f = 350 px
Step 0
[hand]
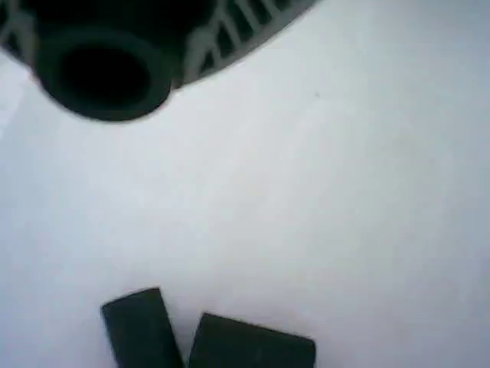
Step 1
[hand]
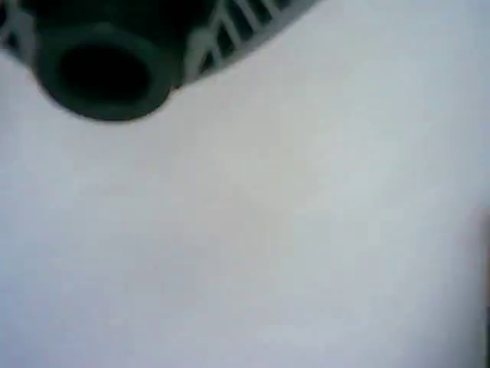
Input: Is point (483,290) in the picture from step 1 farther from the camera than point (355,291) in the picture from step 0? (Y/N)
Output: N
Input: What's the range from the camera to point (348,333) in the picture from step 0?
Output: 27.8 cm
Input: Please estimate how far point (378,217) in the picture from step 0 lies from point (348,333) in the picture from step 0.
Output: 9.5 cm
